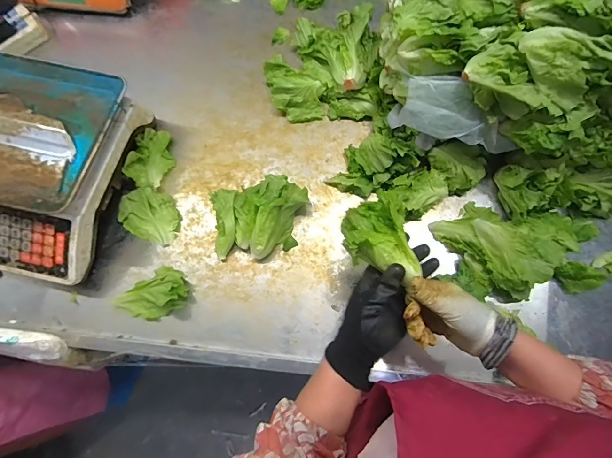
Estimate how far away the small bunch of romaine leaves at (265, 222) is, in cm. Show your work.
Opposite edges: (210, 200), (308, 200)
True span ≈ 15.9 cm
Span in pixels = 308 - 210 = 98 px
Focal length ≈ 350 px
Depth = focal length · true span / span in pixels = 350 · 15.9 / 98 = 56.8 cm
